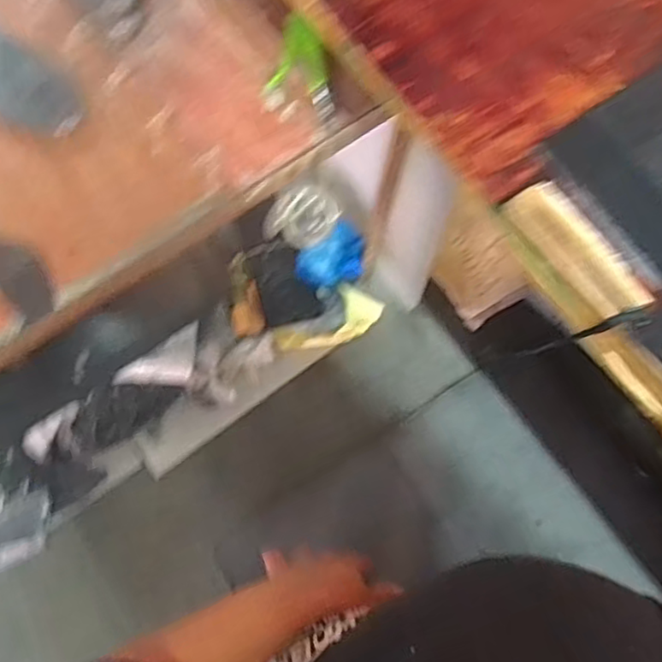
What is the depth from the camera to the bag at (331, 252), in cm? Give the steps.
Opposite edges: (337, 221), (337, 289)
True size across the line of sight: about 13.1 cm
Size in the image = 289 - 221 = 68 px
Focal length: about 650 px
Distance = focal length * true size / size in the image = 650 * 13.1 / 68 = 125.2 cm
